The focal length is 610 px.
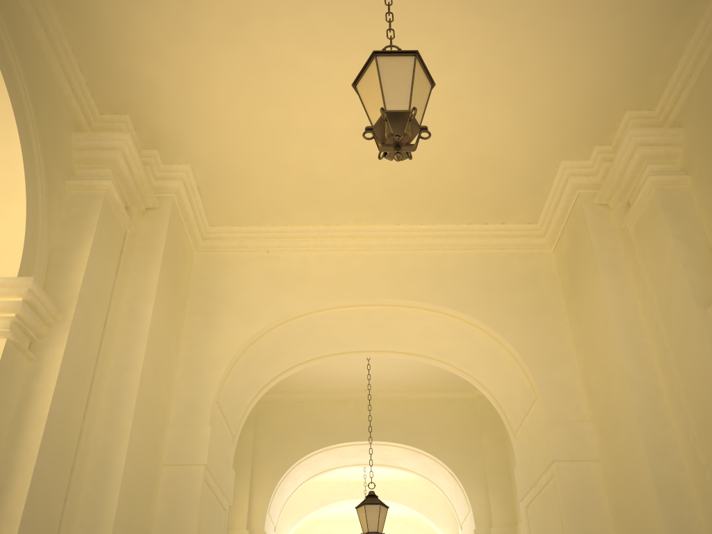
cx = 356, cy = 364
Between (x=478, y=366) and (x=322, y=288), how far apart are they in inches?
88.3

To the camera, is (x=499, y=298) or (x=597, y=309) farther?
(x=499, y=298)

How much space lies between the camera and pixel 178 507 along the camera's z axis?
6024mm

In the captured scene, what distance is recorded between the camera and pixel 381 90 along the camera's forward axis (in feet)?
11.3

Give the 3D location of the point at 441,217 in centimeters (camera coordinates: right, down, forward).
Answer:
(105, -179, 744)

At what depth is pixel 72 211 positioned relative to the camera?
557cm

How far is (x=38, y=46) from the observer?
516cm

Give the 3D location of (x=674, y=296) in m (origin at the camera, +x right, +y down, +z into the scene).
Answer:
(2.82, -0.60, 5.40)

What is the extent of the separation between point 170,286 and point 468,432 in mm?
6561

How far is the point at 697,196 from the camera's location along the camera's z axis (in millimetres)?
5573

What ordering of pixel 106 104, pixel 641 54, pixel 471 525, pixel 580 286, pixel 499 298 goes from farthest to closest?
pixel 471 525, pixel 499 298, pixel 580 286, pixel 106 104, pixel 641 54

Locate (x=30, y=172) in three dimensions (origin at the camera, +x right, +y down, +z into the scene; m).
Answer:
(-2.62, -1.55, 4.90)

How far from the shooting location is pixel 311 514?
1595 cm

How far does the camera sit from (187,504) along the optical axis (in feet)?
19.8

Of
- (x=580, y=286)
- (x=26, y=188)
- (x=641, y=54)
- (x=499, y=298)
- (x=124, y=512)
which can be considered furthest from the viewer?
(x=499, y=298)

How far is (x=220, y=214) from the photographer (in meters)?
7.34

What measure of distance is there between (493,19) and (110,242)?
401 cm

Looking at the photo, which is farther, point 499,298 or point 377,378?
point 377,378

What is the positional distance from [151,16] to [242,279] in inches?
116

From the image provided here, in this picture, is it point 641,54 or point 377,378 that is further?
point 377,378

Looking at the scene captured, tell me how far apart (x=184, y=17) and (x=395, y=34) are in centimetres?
184

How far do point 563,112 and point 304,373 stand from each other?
6243 mm

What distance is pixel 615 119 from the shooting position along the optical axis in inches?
244
